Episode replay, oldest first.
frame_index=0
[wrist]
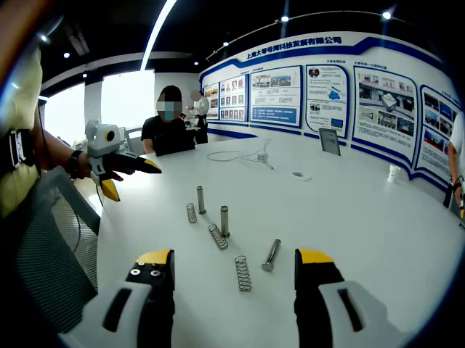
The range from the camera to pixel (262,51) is 2.14 m.
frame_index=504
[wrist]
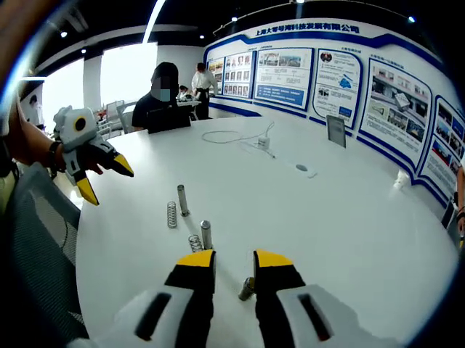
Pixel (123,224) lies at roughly 0.21 m from the camera.
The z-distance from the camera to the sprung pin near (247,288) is 0.12 m.
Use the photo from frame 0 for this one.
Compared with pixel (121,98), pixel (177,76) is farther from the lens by 0.81 m.
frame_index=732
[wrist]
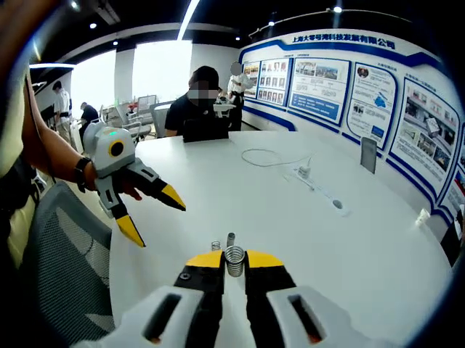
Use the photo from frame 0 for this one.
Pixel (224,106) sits 3.56 m from the camera.
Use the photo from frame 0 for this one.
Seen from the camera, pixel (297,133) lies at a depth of 2.24 m.
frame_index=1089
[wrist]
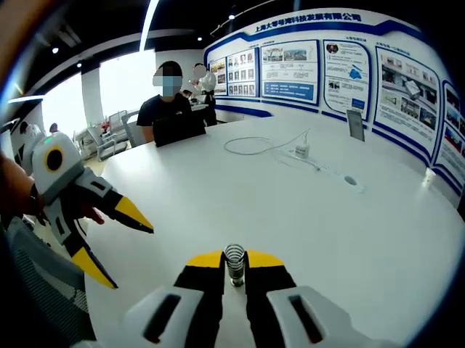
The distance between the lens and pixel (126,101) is 2.96 m.
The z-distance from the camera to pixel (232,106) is 3.46 m.
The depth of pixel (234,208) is 0.26 m.
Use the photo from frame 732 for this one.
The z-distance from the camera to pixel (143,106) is 2.65 m.
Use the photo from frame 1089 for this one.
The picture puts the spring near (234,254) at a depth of 0.11 m.
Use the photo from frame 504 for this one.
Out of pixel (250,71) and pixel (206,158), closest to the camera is pixel (206,158).
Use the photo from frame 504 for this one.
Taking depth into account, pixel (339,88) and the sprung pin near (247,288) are 2.26 m apart.
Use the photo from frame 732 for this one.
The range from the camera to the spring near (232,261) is 0.11 m.
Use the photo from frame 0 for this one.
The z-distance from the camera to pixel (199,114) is 2.58 m.
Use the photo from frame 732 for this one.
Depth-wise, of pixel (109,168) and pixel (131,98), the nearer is pixel (109,168).
